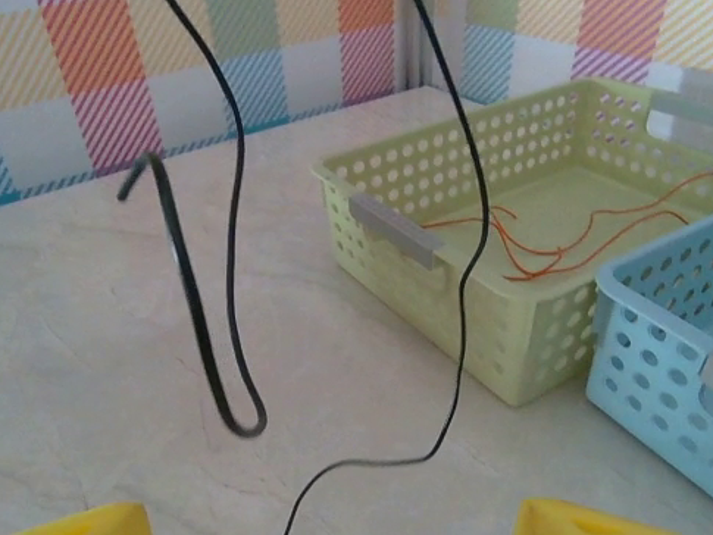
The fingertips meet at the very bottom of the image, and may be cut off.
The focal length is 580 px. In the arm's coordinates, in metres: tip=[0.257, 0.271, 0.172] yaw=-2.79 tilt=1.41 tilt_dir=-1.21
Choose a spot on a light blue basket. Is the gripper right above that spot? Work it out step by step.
Light blue basket: at (674, 344)
Spot straight below the gripper: below the picture
Offset right in the picture: about 0.143 m
Offset up in the picture: about 0.136 m
Picture right, in the arm's axes = (cos(yaw), sin(yaw)) = (cos(-2.79), sin(-2.79)) = (-0.939, -0.344)
Picture up, in the arm's axes = (-sin(yaw), cos(yaw)) = (0.344, -0.939)
Move = offset right * picture right + offset up * picture up = 0.143 * (-0.939, -0.344) + 0.136 * (0.344, -0.939) = (-0.087, -0.177) m
New position = tip + move = (0.257, 0.271) + (-0.087, -0.177) = (0.170, 0.094) m
Distance to move = sqrt((-0.087)^2 + (-0.177)^2) = 0.197 m
Lined up (within 0.02 m)? 0.197 >= 0.02, so no
